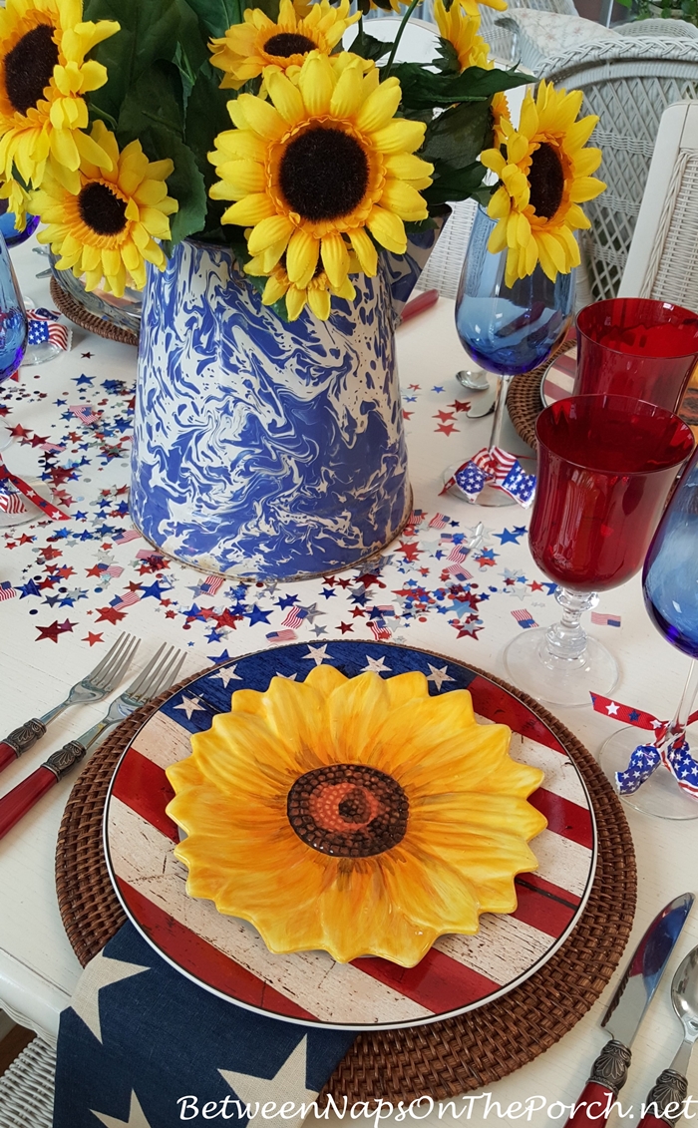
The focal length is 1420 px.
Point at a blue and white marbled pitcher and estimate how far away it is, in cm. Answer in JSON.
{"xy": [269, 421], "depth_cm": 96.7}
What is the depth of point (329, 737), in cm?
86.1
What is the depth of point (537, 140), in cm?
89.9
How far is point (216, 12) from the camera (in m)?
0.867
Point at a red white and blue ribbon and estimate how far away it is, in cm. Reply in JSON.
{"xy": [494, 476], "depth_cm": 113.9}
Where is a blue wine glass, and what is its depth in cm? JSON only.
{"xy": [508, 323], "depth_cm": 108.5}
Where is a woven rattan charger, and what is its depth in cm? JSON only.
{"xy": [417, 1046], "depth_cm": 73.3}
